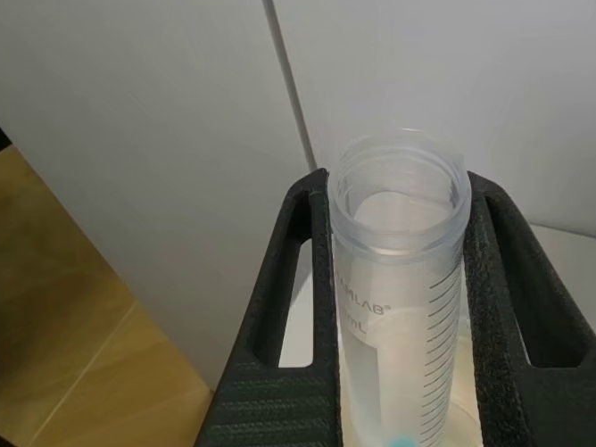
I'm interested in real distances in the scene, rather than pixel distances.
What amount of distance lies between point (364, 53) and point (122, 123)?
0.28 meters

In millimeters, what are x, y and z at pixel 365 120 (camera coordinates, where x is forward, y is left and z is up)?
(353, -42, 64)

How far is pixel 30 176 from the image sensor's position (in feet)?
5.78

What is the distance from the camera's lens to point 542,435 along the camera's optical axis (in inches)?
2.61

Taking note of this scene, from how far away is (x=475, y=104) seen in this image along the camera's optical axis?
30.4 cm

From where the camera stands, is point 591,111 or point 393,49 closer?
point 591,111

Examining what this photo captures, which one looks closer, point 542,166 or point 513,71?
point 513,71

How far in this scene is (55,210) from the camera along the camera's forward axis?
1.63 metres

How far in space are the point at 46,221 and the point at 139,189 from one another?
112.5 centimetres

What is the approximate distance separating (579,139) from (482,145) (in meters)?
0.05

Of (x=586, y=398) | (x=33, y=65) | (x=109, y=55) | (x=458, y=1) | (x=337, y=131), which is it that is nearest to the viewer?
(x=586, y=398)

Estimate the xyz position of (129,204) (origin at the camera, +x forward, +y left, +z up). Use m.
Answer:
(0.659, 0.185, 0.021)

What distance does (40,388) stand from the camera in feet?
4.22

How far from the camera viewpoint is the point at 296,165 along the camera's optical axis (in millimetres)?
431

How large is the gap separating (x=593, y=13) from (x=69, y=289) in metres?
1.40

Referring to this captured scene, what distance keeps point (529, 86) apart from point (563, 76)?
0.02 metres

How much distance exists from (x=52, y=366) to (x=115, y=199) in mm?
802

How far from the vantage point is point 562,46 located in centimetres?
25.3

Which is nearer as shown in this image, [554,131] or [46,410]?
[554,131]

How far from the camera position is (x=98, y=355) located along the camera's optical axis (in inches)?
51.06

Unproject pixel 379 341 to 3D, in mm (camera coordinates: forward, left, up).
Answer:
(134, -19, -27)

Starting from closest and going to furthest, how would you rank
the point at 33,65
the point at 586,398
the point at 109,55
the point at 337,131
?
the point at 586,398
the point at 337,131
the point at 109,55
the point at 33,65

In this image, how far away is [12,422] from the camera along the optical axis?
1249mm
